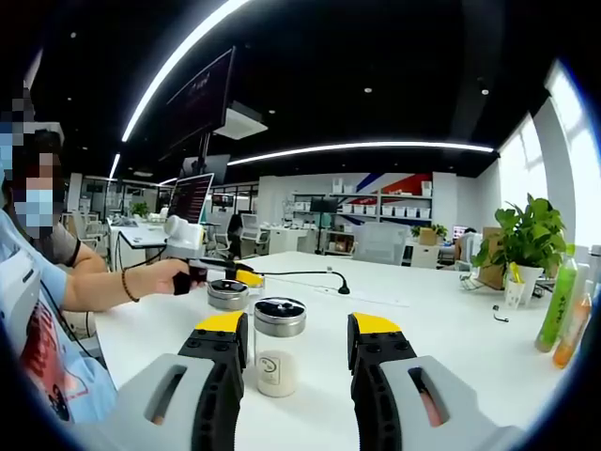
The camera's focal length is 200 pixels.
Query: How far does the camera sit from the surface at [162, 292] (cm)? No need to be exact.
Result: Around 28 cm.
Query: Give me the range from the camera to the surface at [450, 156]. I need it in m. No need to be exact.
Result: Around 3.54 m.
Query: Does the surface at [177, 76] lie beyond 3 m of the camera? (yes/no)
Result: no
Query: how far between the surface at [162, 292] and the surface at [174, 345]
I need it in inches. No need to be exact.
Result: About 4 in, straight-line.
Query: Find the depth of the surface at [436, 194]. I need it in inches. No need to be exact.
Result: 159 in.
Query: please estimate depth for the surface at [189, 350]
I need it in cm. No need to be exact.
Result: Maybe 6 cm.
